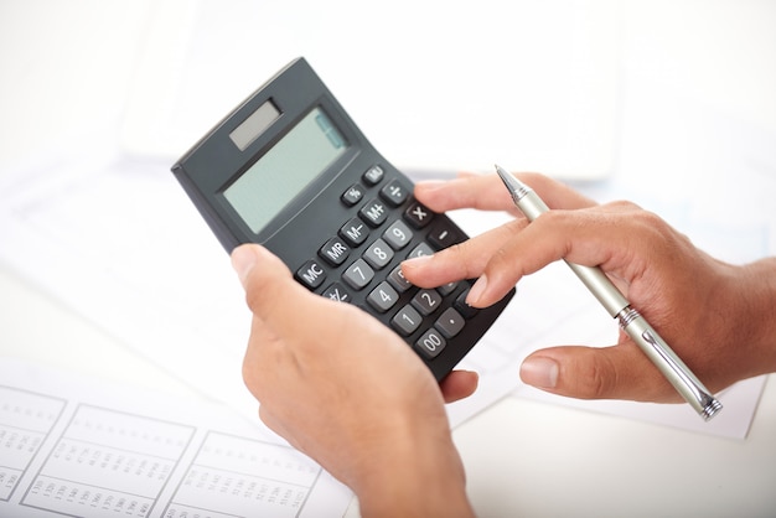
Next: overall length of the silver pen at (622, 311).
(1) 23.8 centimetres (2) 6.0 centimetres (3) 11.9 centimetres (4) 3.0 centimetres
3

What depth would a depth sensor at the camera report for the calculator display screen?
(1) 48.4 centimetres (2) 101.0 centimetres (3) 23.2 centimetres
1

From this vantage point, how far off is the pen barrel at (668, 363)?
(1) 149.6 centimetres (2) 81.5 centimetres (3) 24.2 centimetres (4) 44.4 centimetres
4

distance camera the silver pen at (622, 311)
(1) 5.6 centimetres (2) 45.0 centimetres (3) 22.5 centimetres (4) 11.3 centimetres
2

